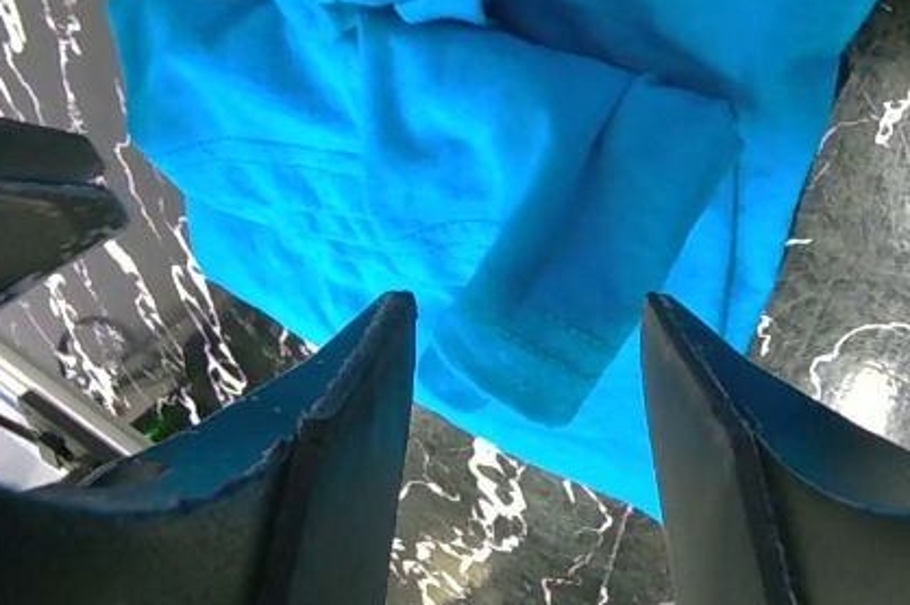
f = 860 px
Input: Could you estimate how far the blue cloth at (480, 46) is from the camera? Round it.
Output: 0.17 m
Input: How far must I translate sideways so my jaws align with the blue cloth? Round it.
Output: 0.01 m to the left
